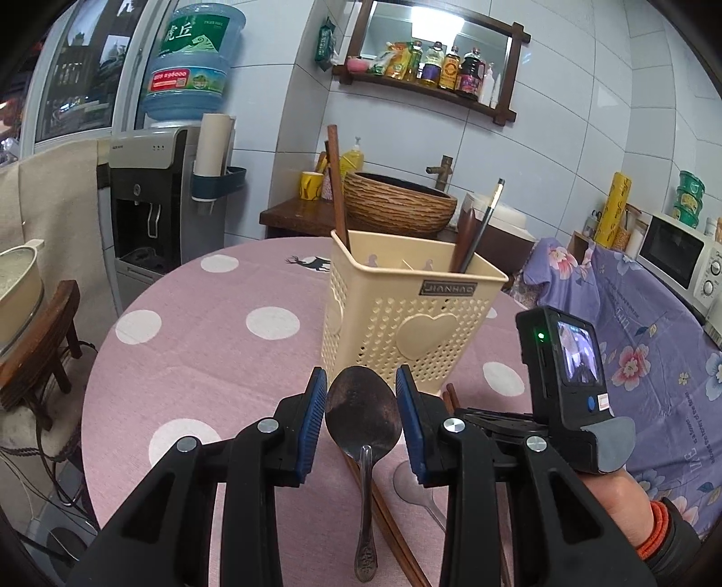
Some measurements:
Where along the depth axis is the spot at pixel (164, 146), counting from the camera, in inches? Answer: 18.2
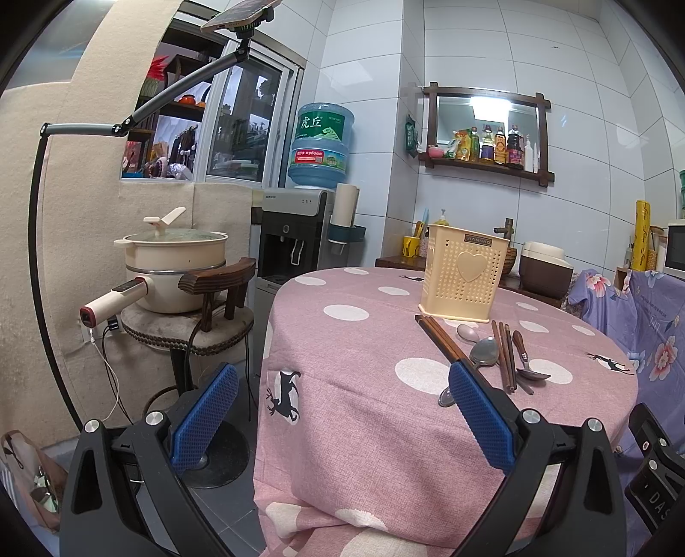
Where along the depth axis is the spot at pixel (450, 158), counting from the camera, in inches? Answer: 46.6
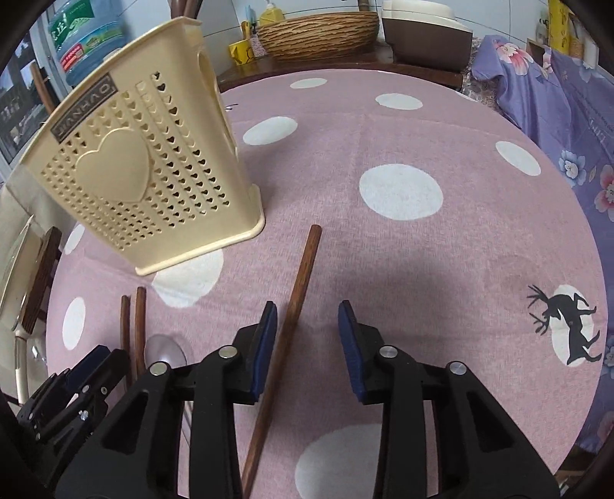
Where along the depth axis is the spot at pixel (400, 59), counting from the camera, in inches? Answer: 16.1
